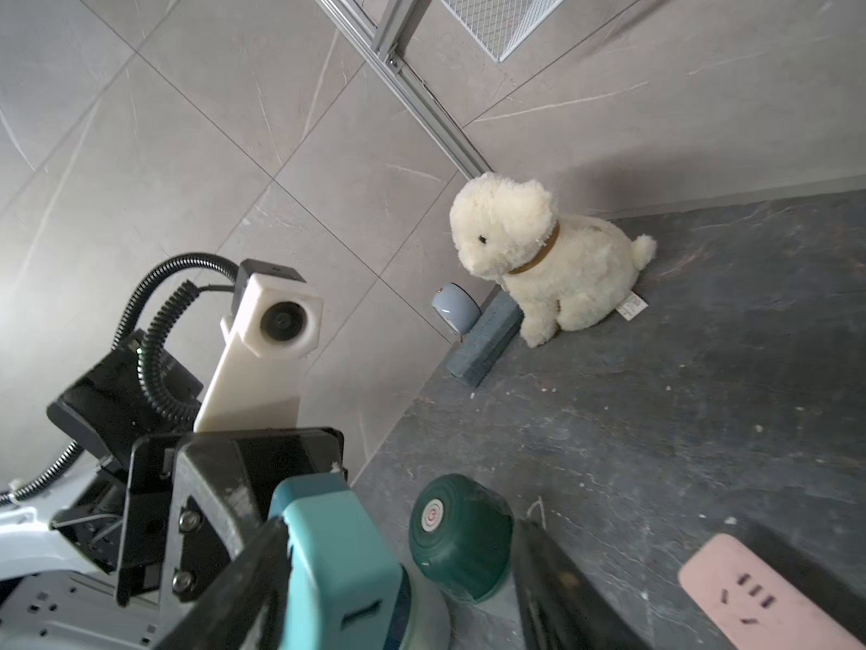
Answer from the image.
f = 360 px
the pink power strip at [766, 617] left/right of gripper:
Right.
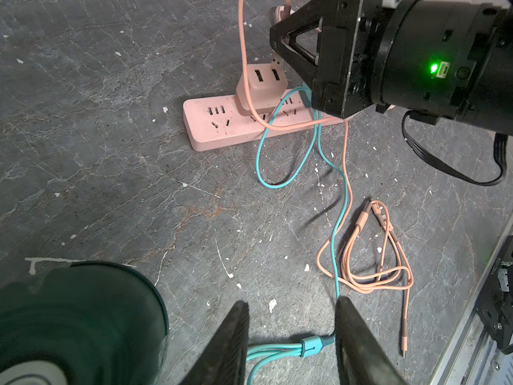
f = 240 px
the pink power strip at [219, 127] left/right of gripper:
Left.
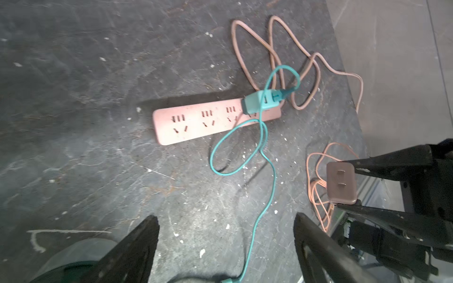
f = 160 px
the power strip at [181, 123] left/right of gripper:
Left.
